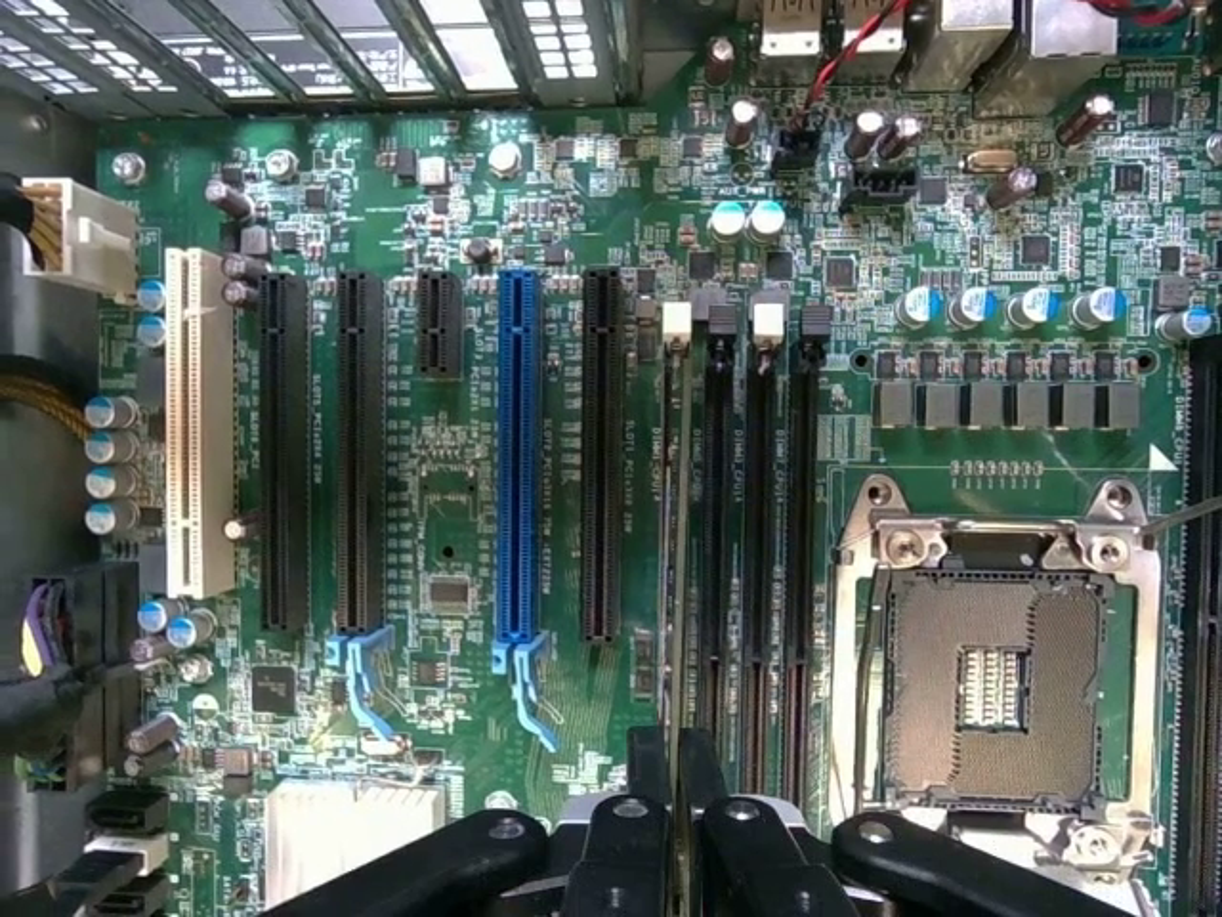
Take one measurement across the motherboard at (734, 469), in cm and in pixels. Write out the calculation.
True span ≈ 27.0 cm
Edges: (105, 472), (1192, 467)
Span in the image = √((1192 - 105)² + (472 - 467)²) = 1087 px
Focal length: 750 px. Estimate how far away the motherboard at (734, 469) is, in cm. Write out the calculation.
Depth = focal length · true span / span in the image = 750 · 27.0 / 1087 = 18.6 cm
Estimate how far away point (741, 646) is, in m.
0.187
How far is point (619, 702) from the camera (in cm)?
19.1
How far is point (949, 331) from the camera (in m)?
0.182
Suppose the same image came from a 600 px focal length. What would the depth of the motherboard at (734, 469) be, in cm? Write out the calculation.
Depth = focal length · true span / span in the image = 600 · 27.0 / 1087 = 14.9 cm
